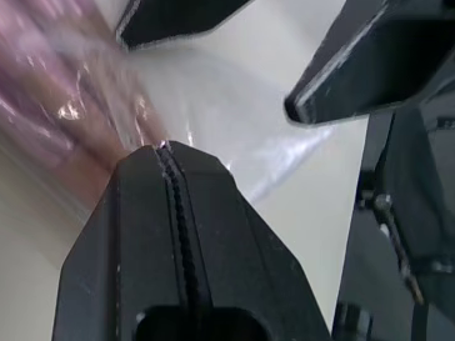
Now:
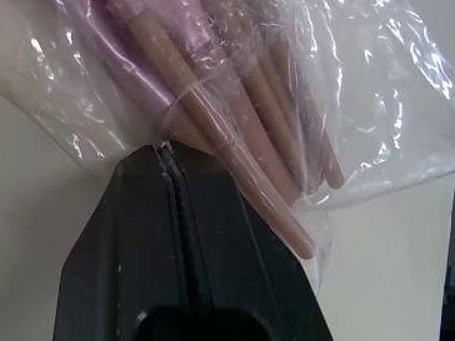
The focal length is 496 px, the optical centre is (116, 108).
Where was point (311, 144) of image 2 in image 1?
hidden
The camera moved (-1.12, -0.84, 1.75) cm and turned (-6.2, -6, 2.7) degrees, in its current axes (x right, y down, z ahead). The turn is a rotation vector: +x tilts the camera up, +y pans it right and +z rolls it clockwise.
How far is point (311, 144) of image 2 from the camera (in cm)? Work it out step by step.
Match in image 1: hidden, so can't triangulate
Estimated depth ≈ 11.0 cm
